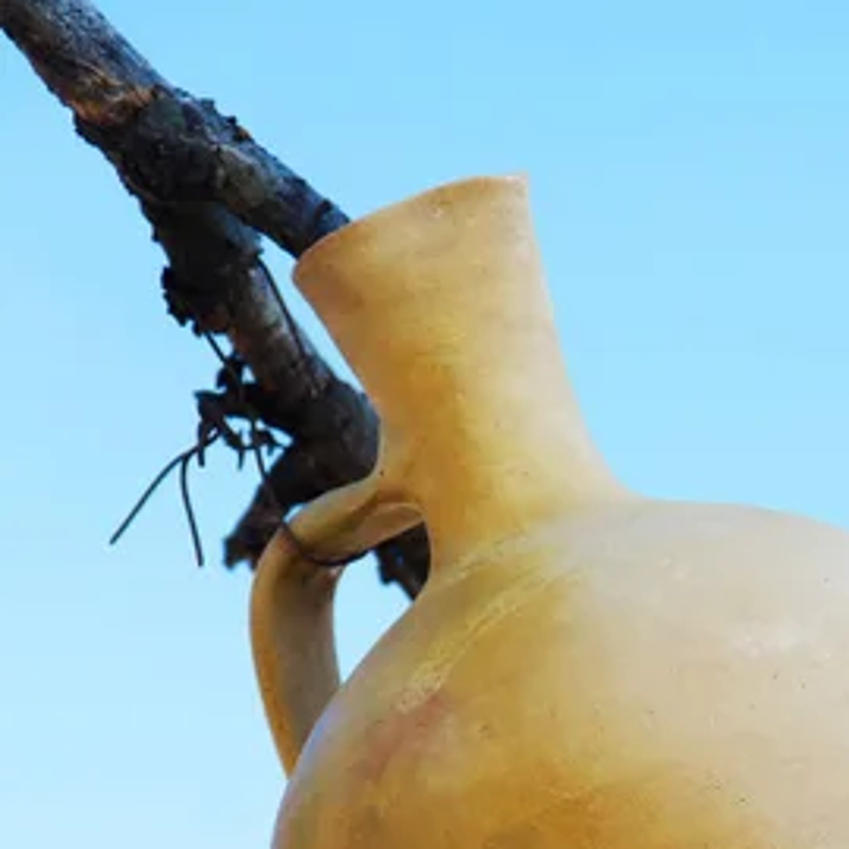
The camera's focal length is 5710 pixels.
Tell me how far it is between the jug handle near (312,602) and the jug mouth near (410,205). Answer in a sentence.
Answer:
They're about 0.1m apart.
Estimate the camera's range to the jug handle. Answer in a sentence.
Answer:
It's 1.4m away.
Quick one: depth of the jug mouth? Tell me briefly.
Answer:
Depth: 1.4m.
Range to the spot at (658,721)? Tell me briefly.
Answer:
1.3m or so.
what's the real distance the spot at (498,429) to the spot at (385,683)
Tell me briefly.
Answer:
approx 0.1m
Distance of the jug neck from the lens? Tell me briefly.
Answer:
Somewhere near 1.4m.
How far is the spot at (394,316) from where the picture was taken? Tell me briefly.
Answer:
Around 1.4m.
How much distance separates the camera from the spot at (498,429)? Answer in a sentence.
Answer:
It's about 1.4m away.
